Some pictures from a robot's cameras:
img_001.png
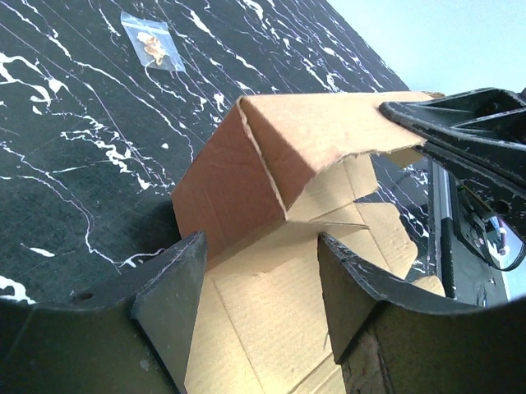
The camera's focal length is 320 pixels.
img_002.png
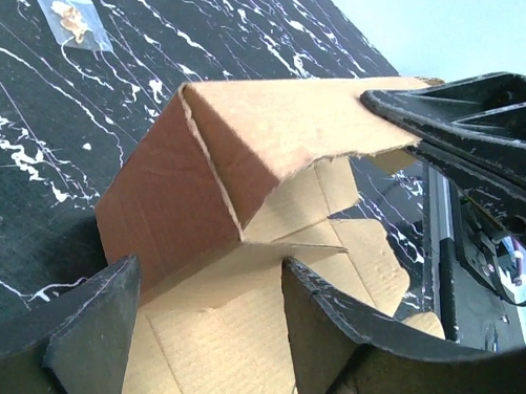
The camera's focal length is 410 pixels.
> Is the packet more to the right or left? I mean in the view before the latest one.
left
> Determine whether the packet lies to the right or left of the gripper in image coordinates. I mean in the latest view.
left
